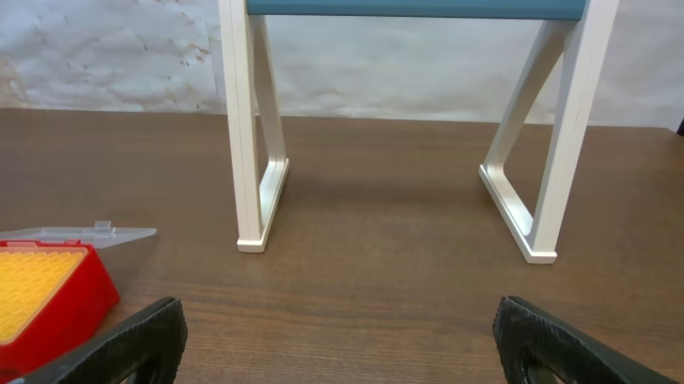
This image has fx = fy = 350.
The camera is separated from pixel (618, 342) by 10.7 in.
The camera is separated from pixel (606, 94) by 23.0 in.
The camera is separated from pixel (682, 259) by 13.6 in.
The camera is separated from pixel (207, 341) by 10.7 in.
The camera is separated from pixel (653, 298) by 12.1 in.
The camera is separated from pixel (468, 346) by 10.6 in.
